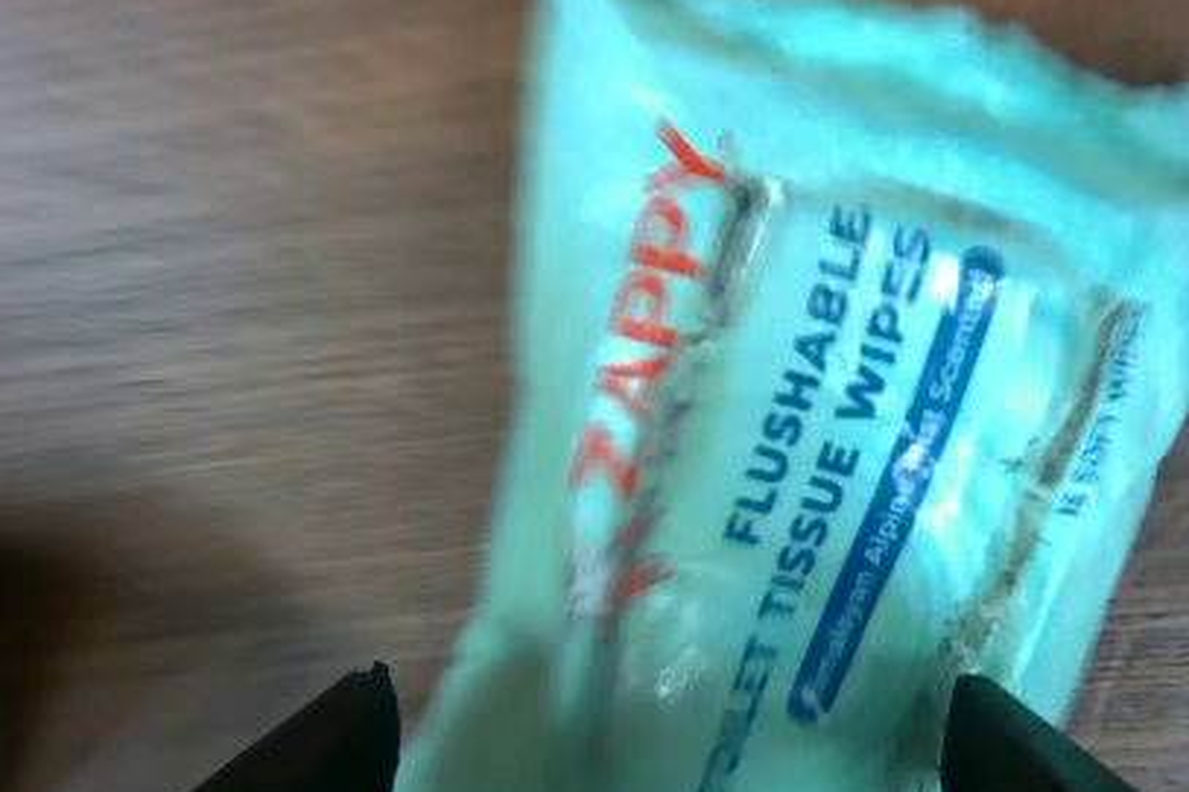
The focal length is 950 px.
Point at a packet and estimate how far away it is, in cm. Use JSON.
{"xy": [889, 241], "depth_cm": 8.5}
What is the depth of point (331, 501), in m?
0.121
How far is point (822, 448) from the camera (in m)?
0.088
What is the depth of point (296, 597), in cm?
12.3
